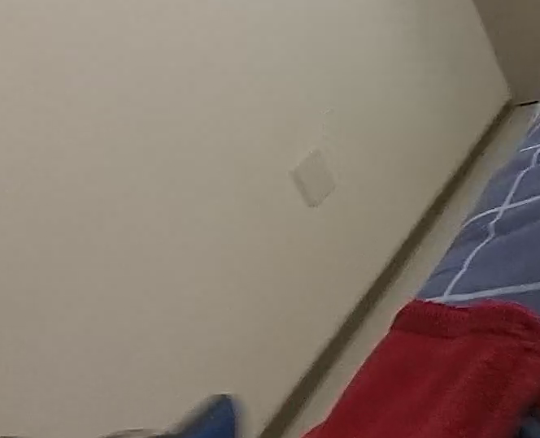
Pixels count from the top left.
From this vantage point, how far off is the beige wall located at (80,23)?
89.9 centimeters
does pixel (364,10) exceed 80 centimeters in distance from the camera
yes
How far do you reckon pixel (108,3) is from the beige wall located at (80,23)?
6.6 centimeters
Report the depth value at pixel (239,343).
105.0 centimeters
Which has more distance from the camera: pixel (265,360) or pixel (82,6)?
pixel (265,360)
